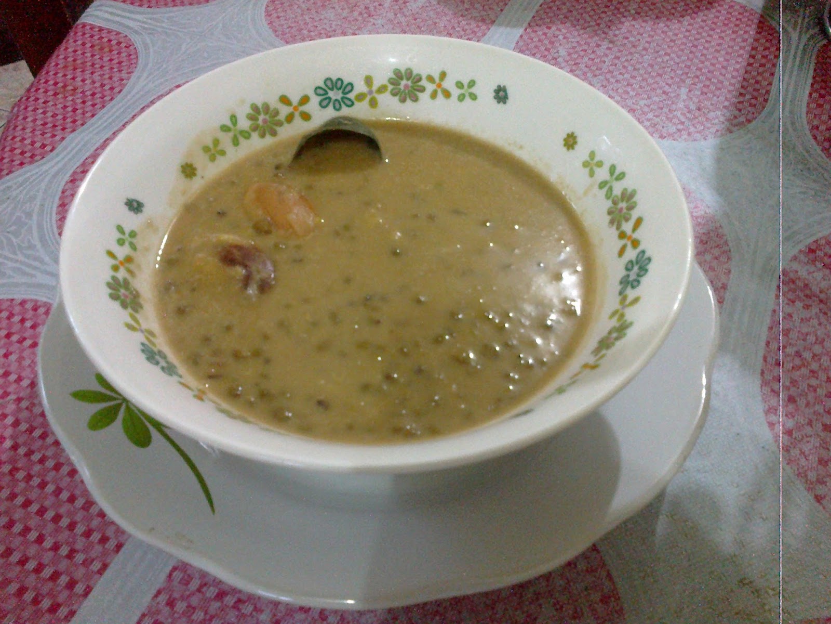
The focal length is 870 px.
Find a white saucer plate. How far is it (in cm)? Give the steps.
Position in the image: (404, 511)
Edge pixels: (105, 511), (678, 466)
Size in pixels = sqrt((678 - 105)^2 + (511 - 466)^2) = 575 px
Physical size ≈ 15.1 cm
Distance from the camera = focal length * physical size / size in pixels = 870 * 15.1 / 575 = 22.8 cm
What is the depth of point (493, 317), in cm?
25.6
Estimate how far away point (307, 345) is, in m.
0.249
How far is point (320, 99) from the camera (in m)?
0.304
